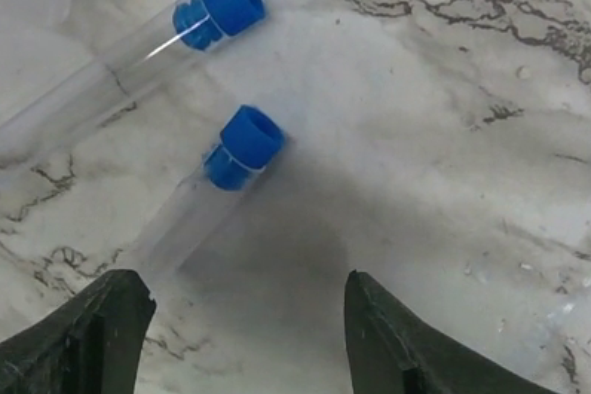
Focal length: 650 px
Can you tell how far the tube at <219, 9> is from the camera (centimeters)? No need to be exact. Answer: About 13 centimeters
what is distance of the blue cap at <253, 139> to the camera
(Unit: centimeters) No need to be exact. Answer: About 14 centimeters
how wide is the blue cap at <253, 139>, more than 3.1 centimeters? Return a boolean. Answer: False
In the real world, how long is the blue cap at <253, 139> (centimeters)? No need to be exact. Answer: About 2 centimeters
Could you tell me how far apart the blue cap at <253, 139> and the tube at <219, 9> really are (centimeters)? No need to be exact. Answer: About 3 centimeters
